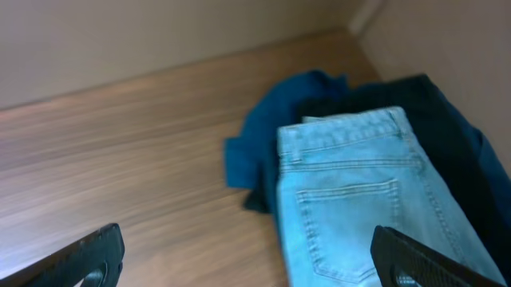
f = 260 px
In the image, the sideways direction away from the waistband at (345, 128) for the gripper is left.
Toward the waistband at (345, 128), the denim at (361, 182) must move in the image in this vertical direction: up.
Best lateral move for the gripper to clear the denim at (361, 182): left.
